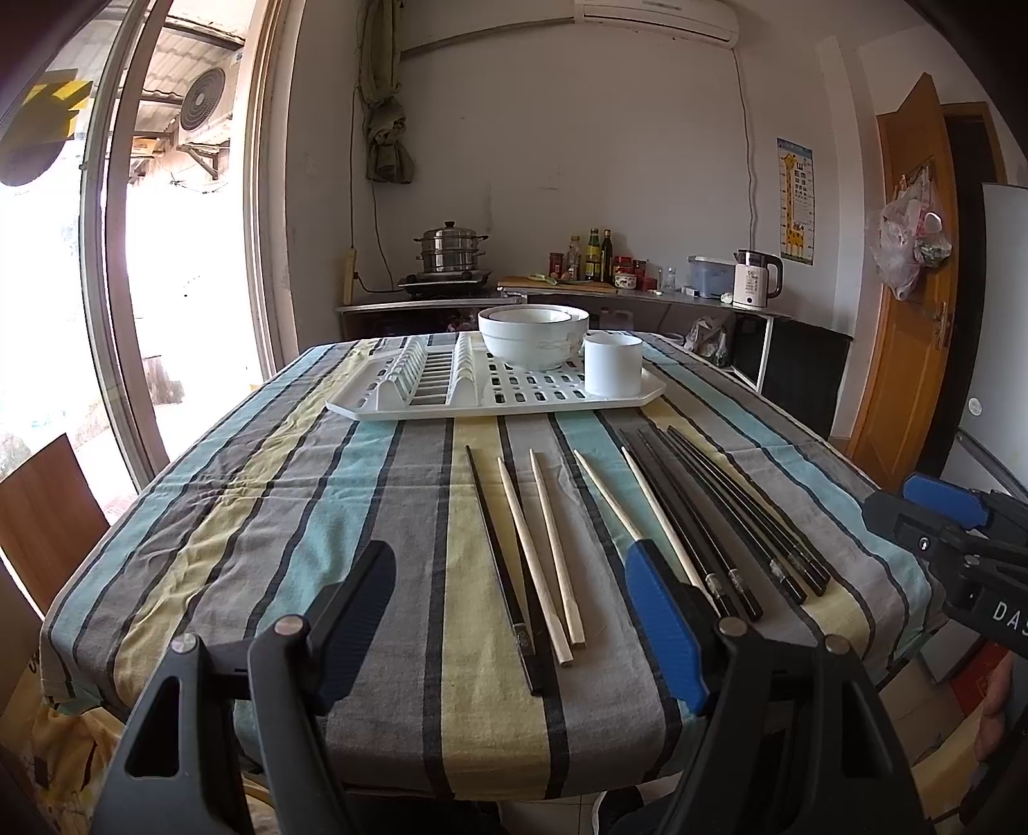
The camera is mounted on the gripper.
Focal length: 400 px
[request] Give the 3D coordinates of the cup relative to the camera origin, in inches, with the axis convention x right, y down, z forward.
[reply] (4.4, -3.2, 16.2)
